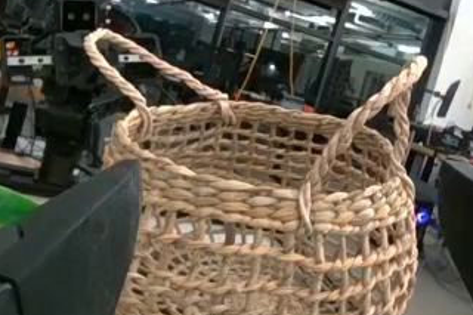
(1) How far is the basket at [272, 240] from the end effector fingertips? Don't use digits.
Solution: Twenty-one centimetres.
